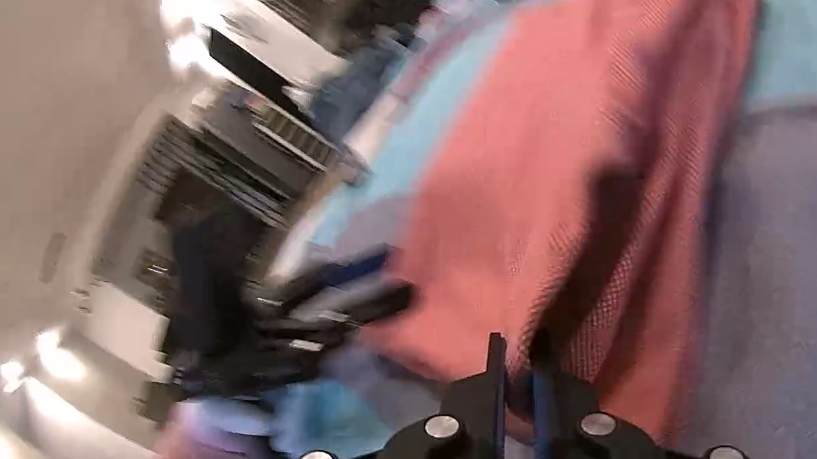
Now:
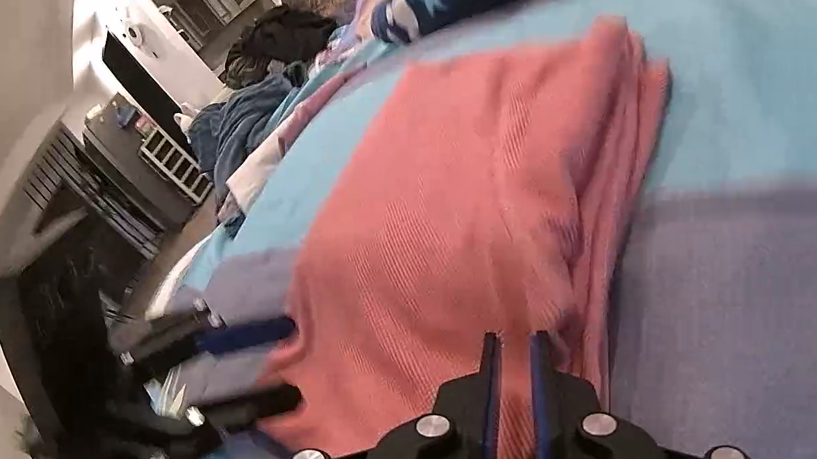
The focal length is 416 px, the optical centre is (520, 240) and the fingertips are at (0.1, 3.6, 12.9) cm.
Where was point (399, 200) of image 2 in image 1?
[506, 137]
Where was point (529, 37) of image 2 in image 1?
out of view
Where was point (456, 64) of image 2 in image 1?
[557, 6]
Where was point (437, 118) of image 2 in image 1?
[541, 56]
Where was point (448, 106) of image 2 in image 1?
[552, 44]
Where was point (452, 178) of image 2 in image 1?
[556, 110]
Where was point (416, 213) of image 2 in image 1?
[521, 146]
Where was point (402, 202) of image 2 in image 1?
[508, 139]
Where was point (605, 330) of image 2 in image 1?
[698, 239]
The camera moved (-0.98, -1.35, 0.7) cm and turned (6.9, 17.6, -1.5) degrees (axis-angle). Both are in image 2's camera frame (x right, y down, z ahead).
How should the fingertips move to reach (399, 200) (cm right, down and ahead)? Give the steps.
Match in image 1: (506, 137)
Lens distortion: too large to triangulate
Depth by eye ~ 18.5 cm
Right of the camera ~ -5.6 cm
Down from the camera ~ -1.8 cm
Offset = (right, down, depth) - fingertips = (-5.6, -1.8, 18.5) - (0.1, 3.6, 12.9) = (-5.7, -5.4, 5.6) cm
Between the fingers? no
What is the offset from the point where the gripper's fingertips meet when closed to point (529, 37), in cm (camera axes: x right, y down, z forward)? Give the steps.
Match in image 1: out of view, so can't triangulate
Depth by eye ~ 30.1 cm
Right of the camera ~ 0.7 cm
Down from the camera ~ -16.1 cm
Offset = (right, down, depth) - fingertips = (0.7, -16.1, 30.1) - (0.1, 3.6, 12.9) = (0.6, -19.7, 17.2) cm
Between the fingers? no
